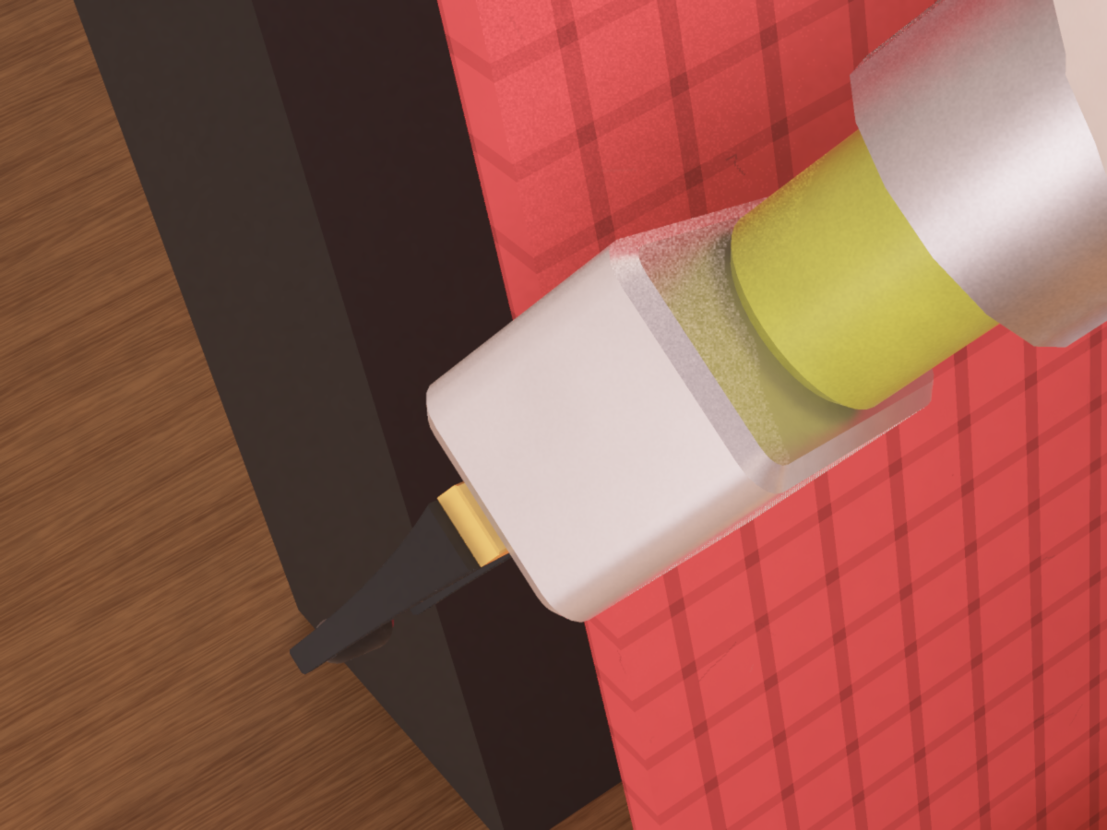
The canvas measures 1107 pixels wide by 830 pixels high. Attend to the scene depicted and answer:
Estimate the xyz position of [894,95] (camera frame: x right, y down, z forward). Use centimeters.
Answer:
(6.2, -5.8, 37.8)

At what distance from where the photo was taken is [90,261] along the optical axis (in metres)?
2.596

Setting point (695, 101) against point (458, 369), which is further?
point (695, 101)

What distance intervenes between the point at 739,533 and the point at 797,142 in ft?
0.421

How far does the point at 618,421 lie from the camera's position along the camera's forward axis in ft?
1.286

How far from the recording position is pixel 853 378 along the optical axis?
1.329 ft

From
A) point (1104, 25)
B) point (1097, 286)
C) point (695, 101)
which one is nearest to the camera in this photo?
point (1104, 25)

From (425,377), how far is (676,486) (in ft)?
3.592

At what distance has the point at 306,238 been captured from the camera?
1399mm

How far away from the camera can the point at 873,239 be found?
0.389 metres

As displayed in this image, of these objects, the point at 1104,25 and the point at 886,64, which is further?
the point at 886,64

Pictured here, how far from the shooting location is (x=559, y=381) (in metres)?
0.396

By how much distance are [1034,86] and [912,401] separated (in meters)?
0.105

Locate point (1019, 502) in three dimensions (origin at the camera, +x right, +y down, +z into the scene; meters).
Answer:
(0.157, 0.029, 0.703)

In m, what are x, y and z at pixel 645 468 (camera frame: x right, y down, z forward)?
(0.017, 0.010, 0.391)

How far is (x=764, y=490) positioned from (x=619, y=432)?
0.097 ft

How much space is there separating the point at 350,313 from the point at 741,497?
104.1cm

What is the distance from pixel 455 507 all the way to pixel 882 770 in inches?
14.42

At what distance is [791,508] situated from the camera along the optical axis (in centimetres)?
63.2

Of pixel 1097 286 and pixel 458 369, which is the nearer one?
pixel 1097 286

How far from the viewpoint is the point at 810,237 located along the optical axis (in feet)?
1.304

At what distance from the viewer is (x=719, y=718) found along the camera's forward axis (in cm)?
66.5

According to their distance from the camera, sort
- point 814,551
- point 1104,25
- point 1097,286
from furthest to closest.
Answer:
point 814,551 > point 1097,286 > point 1104,25
